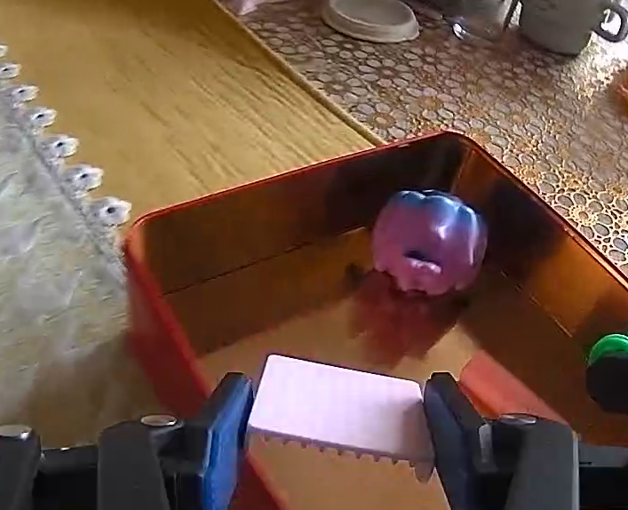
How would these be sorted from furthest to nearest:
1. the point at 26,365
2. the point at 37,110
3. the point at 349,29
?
the point at 349,29 → the point at 37,110 → the point at 26,365

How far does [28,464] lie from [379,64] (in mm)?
450

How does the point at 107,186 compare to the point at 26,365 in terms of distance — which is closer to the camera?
the point at 26,365

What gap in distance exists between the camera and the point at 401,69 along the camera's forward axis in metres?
0.49

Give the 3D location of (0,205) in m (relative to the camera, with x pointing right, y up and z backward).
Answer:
(-0.171, 0.026, -0.334)

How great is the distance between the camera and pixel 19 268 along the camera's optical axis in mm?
307

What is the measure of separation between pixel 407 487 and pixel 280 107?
265 mm

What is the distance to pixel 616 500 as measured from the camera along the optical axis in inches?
3.51

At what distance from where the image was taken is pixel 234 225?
0.29 m

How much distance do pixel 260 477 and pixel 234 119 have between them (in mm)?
277

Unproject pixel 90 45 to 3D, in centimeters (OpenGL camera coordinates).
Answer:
(-16.8, 15.4, -45.9)

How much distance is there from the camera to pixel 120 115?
0.40 meters

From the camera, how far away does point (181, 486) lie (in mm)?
94

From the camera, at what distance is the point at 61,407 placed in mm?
259

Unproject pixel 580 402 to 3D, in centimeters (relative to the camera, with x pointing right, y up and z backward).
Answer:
(12.2, -6.9, -28.5)

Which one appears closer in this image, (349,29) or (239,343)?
(239,343)

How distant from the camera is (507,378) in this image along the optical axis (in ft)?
0.89

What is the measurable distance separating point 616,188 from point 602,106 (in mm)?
112

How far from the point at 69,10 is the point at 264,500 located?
0.45 meters

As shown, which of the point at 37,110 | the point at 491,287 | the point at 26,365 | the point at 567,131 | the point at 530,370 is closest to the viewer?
the point at 26,365

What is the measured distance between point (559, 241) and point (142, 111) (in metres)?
0.26

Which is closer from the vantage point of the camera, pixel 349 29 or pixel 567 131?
pixel 567 131

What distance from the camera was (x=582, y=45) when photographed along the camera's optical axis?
543mm
